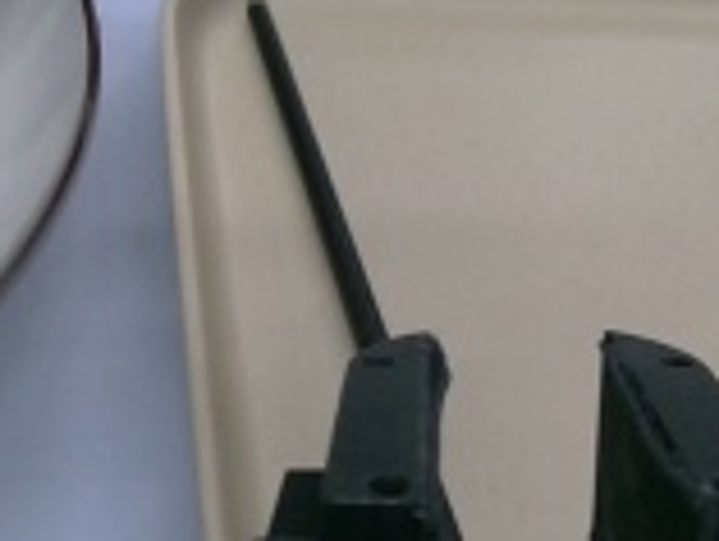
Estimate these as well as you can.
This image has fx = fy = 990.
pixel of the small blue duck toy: Not in this picture.
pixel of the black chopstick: (x=350, y=263)
